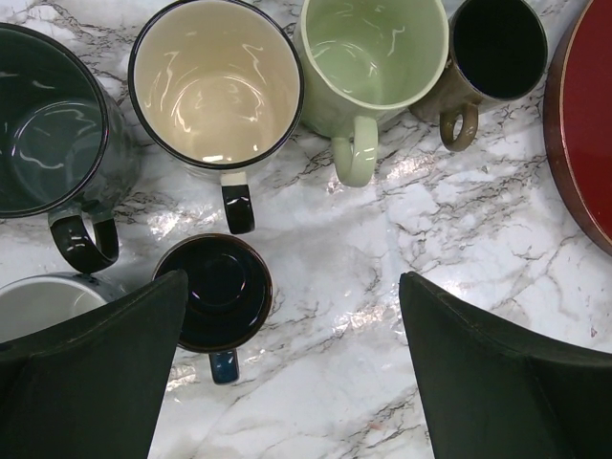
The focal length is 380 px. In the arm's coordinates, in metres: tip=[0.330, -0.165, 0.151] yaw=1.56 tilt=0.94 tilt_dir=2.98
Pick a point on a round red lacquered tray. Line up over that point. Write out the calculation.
Round red lacquered tray: at (579, 85)
Spot straight below the gripper: (264, 268)
Offset right in the image ≈ 0.278 m
Offset up in the image ≈ 0.159 m
Image right, in the arm's axes = (cos(yaw), sin(yaw)) = (cos(1.56), sin(1.56)) = (0.011, 1.000)
Image up, in the arm's axes = (-sin(yaw), cos(yaw)) = (-1.000, 0.011)
Move = offset right × image right + offset up × image up = 0.278 × (0.011, 1.000) + 0.159 × (-1.000, 0.011) = (-0.156, 0.280) m
Target = tip + move = (0.330, -0.165) + (-0.156, 0.280) = (0.174, 0.115) m
Distance to move = √((-0.156)² + 0.280²) = 0.321 m
Lined up before the move (within 0.02 m)? 0.321 ≥ 0.02, so no
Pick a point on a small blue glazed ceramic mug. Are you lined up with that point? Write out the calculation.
Small blue glazed ceramic mug: at (230, 279)
Spot straight below the gripper: (264, 268)
Offset right in the image ≈ -0.025 m
Offset up in the image ≈ -0.007 m
Image right, in the arm's axes = (cos(yaw), sin(yaw)) = (cos(1.56), sin(1.56)) = (0.011, 1.000)
Image up, in the arm's axes = (-sin(yaw), cos(yaw)) = (-1.000, 0.011)
Move = offset right × image right + offset up × image up = -0.025 × (0.011, 1.000) + (-0.007) × (-1.000, 0.011) = (0.007, -0.025) m
Target = tip + move = (0.330, -0.165) + (0.007, -0.025) = (0.337, -0.190) m
Distance to move = √(0.007² + (-0.025)²) = 0.026 m
Lined up (within 0.02 m)? 0.026 ≥ 0.02, so no
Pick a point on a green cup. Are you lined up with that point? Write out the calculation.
Green cup: at (373, 56)
Spot straight below the gripper: (264, 268)
Offset right in the image ≈ 0.082 m
Offset up in the image ≈ 0.163 m
Image right, in the arm's axes = (cos(yaw), sin(yaw)) = (cos(1.56), sin(1.56)) = (0.011, 1.000)
Image up, in the arm's axes = (-sin(yaw), cos(yaw)) = (-1.000, 0.011)
Move = offset right × image right + offset up × image up = 0.082 × (0.011, 1.000) + 0.163 × (-1.000, 0.011) = (-0.162, 0.084) m
Target = tip + move = (0.330, -0.165) + (-0.162, 0.084) = (0.168, -0.081) m
Distance to move = √((-0.162)² + 0.084²) = 0.182 m
Lined up (within 0.02 m)? 0.182 ≥ 0.02, so no
